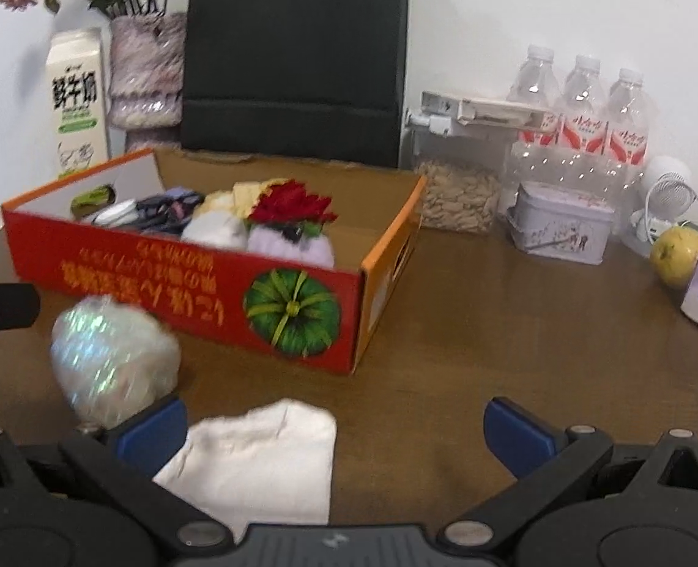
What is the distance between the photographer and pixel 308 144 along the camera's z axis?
18.60 inches

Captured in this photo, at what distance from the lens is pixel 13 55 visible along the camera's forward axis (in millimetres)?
591

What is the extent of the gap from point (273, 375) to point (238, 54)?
14.46 inches

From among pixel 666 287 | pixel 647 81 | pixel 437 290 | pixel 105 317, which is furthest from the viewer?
pixel 647 81

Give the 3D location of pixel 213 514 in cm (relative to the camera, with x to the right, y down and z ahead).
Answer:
(-5.2, 8.9, 15.4)

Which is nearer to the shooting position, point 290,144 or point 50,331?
point 50,331

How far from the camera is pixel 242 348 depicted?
276 mm

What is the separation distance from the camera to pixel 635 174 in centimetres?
46.5

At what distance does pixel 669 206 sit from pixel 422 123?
328 mm

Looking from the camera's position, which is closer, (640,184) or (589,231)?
(589,231)

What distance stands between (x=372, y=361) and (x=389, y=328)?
0.130ft

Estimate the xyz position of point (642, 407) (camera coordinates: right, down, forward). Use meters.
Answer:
(0.192, 0.079, 0.244)

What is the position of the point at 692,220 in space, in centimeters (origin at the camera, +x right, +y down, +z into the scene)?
(45.2, -8.5, 46.9)

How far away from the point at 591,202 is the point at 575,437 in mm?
427

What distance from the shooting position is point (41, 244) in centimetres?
29.6

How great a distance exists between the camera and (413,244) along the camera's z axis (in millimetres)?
413

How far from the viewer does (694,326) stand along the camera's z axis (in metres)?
0.337

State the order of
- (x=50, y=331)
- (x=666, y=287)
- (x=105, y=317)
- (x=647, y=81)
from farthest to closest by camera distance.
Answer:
(x=647, y=81) → (x=666, y=287) → (x=50, y=331) → (x=105, y=317)

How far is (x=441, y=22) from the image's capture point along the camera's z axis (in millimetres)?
485

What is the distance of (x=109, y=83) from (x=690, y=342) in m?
0.692

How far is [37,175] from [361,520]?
0.846 meters

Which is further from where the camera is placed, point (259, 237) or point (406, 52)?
point (406, 52)

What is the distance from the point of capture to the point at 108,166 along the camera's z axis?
42.4 cm
